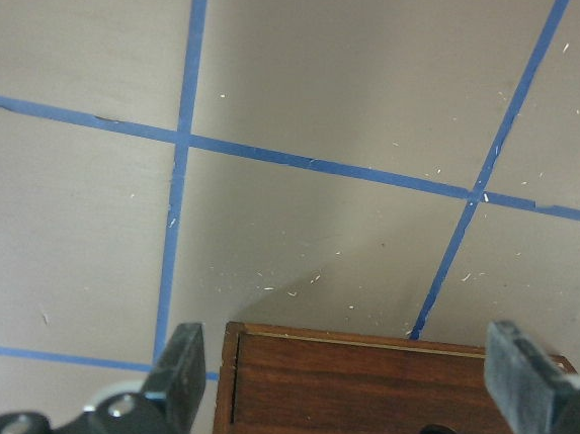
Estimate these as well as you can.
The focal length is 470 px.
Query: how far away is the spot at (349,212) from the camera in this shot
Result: ~388mm
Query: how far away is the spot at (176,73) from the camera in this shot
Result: ~333mm
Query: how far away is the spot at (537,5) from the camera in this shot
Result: ~317mm
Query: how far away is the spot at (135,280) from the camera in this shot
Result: ~412mm
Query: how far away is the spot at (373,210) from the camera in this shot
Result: ~388mm
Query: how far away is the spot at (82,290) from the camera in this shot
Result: ~416mm
